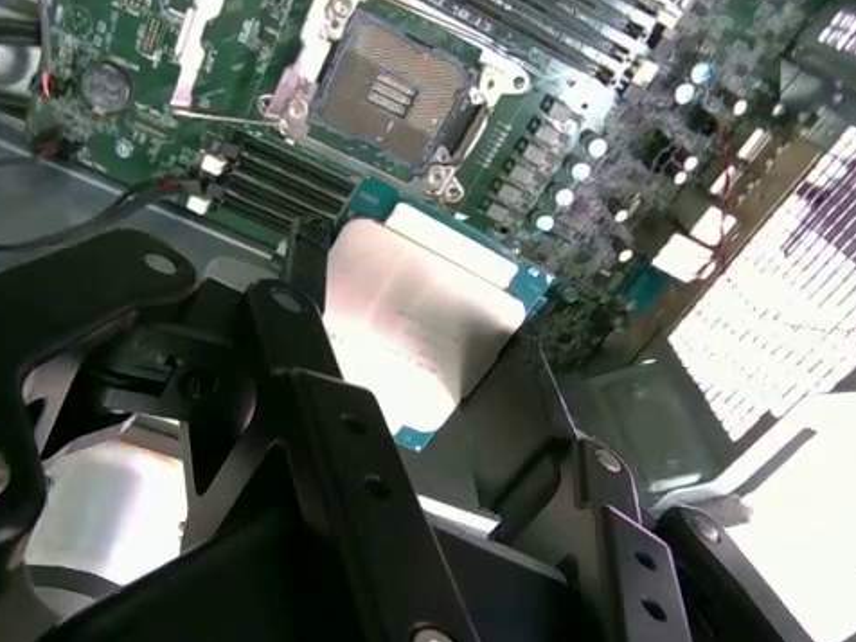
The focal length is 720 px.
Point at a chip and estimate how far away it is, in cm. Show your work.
Location: (392, 92)
Edges: (331, 62), (449, 121)
Apparent size = sqrt((449 - 331)**2 + (121 - 62)**2) = 132 px
True size ~ 5.7 cm
Depth = focal length * true size / apparent size = 720 * 5.7 / 132 = 31.1 cm
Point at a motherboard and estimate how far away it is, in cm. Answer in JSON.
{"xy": [540, 85], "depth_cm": 30.7}
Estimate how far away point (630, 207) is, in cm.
33.5
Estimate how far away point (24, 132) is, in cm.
32.2
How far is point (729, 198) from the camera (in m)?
0.32
